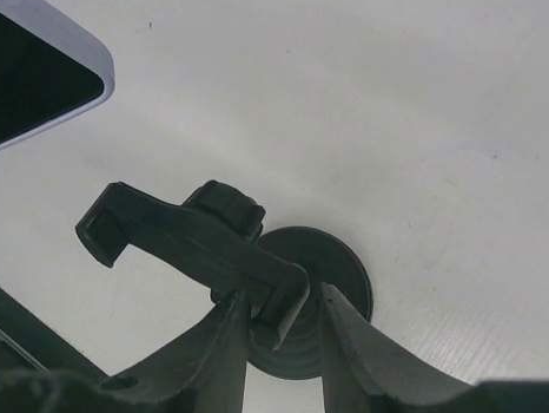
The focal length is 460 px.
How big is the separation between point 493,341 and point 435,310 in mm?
42

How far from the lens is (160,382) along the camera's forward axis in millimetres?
72

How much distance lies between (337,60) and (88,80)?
275mm

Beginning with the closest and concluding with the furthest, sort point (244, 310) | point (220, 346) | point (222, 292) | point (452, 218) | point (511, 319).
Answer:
point (220, 346) → point (244, 310) → point (222, 292) → point (511, 319) → point (452, 218)

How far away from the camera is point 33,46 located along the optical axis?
12.1 cm

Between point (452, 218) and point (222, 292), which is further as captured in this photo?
point (452, 218)

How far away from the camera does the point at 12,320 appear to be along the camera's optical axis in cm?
39.8

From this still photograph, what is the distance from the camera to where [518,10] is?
352mm

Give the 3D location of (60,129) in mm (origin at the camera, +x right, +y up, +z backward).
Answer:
(-195, 70, -430)

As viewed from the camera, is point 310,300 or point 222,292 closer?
point 222,292

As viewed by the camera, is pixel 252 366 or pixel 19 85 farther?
pixel 252 366

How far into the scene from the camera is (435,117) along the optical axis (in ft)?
1.14

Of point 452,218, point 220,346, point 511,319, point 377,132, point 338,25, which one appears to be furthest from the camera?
point 338,25

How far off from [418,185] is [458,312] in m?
0.10

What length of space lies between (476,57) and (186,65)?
9.36 inches

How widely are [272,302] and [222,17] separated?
343 millimetres

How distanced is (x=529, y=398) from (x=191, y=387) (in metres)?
0.05

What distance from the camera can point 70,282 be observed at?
0.39 meters

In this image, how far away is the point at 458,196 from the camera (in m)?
0.33

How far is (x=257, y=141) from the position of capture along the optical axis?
379 mm

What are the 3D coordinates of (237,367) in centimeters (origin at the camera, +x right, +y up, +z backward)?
(-0.9, -4.0, -11.2)

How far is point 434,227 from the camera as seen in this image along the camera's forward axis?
0.33 m

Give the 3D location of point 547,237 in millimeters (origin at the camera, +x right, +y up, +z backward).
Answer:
(188, -21, -309)
